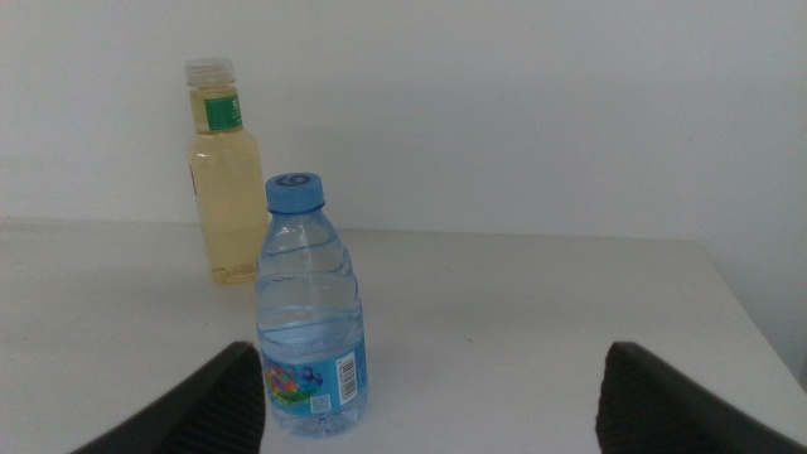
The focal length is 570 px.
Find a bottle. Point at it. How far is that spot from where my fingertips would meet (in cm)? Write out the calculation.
Where the fingertips would meet: pixel (435, 378), depth: about 11.9 cm
Bottle: pixel (307, 288), depth: about 32.0 cm
Ahead = object depth - fingertip depth = 32.0 - 11.9 = 20.1 cm
Right of the fingertips: about -6.1 cm
Down from the fingertips: about 0.3 cm
Straight-line distance = sqrt(ahead^2 + right^2 + down^2) = sqrt(20.1^2 + (-6.1)^2 + 0.3^2) = 21.0 cm
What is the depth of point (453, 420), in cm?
37.3
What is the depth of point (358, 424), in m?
0.370
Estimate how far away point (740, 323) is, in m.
0.468
